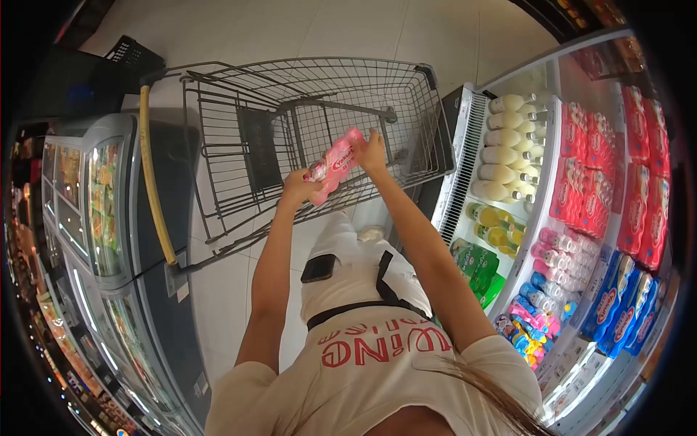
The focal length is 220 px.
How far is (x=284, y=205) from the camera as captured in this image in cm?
42.4

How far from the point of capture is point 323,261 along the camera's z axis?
1.803 ft

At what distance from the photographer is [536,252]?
1.772 ft

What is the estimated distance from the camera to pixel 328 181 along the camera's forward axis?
543 millimetres

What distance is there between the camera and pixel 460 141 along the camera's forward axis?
2.717ft

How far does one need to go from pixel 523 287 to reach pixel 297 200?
793 millimetres

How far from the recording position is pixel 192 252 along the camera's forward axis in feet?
4.380

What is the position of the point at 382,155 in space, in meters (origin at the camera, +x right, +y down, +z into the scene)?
(0.079, -0.147, 0.492)

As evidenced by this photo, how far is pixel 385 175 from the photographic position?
1.511ft

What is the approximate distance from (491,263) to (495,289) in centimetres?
13.5

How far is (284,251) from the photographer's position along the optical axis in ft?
1.362

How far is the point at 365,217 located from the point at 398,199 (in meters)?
0.880

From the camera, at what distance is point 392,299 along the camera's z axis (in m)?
0.383

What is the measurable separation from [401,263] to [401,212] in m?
0.194

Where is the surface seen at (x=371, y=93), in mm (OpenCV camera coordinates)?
(94, -498, 777)

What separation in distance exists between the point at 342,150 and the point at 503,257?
0.891m

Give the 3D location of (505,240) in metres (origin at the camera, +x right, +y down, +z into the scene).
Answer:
(0.615, 0.081, 0.712)
